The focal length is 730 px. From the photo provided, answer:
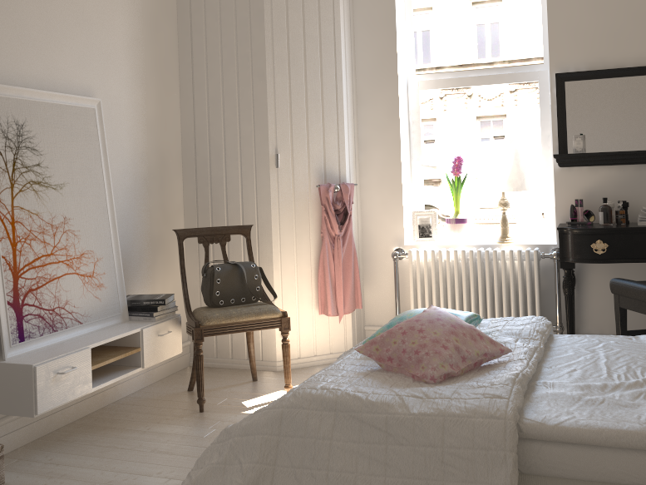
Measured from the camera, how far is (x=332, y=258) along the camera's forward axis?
15.0 feet

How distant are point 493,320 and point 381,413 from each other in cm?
107

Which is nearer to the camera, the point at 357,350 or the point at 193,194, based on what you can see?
the point at 357,350

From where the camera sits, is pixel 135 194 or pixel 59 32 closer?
pixel 59 32

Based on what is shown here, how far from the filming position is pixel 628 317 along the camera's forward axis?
14.5 ft

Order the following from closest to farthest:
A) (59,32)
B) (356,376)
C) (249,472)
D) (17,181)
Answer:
(249,472) < (356,376) < (17,181) < (59,32)

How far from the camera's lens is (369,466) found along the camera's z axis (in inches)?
81.6

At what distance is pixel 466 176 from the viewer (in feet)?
16.1

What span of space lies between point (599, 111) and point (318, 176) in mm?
1734

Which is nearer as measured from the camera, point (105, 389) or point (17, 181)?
point (17, 181)

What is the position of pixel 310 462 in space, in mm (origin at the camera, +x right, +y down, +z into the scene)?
(-35, 612, 2122)

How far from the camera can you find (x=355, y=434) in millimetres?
2120

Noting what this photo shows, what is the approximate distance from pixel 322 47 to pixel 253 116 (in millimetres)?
624

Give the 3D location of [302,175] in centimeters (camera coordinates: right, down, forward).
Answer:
(-13, -42, 451)

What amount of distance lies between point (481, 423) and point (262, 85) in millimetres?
2906

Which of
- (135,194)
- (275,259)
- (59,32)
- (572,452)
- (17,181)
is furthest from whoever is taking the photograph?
(275,259)

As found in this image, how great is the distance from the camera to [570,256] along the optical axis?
4127 mm

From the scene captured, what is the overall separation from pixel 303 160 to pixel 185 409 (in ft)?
5.31

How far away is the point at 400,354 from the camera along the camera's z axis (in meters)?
2.40

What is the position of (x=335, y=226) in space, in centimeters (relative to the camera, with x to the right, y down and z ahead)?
(8, -10, 454)

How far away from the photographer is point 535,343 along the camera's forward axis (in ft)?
8.76

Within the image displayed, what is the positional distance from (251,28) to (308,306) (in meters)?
1.74

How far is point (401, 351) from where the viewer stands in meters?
2.40
